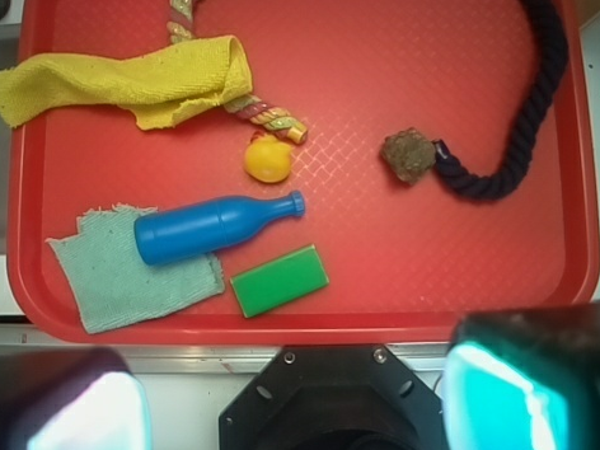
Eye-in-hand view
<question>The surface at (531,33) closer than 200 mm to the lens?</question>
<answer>No</answer>
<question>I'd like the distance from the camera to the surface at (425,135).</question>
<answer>Approx. 303 mm</answer>
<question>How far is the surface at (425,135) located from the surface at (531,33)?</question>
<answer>Approx. 120 mm</answer>
